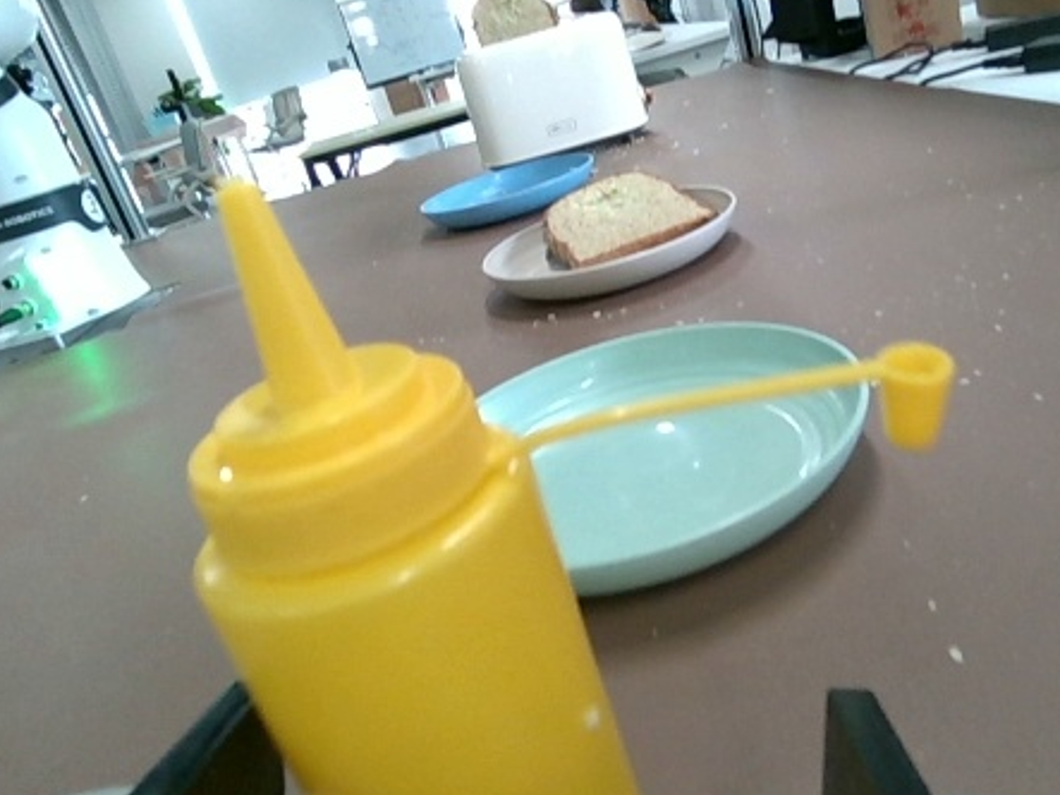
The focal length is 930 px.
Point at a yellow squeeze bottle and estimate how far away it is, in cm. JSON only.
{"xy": [386, 592], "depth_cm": 10.9}
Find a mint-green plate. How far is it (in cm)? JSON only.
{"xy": [656, 499], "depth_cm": 36.2}
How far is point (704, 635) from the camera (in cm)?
29.2
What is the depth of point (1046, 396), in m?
0.370
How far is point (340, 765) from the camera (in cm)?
11.8
